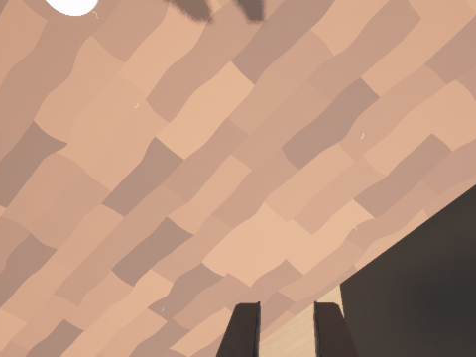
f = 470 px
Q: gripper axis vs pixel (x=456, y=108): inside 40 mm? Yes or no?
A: no
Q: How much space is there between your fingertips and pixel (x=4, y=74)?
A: 179 mm
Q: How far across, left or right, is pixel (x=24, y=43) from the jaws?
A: left: 117 mm
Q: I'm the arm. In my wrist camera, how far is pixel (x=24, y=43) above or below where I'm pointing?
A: up: 41 mm
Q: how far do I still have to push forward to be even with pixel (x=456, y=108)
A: 120 mm
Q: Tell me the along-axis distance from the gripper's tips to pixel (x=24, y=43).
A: 120 mm
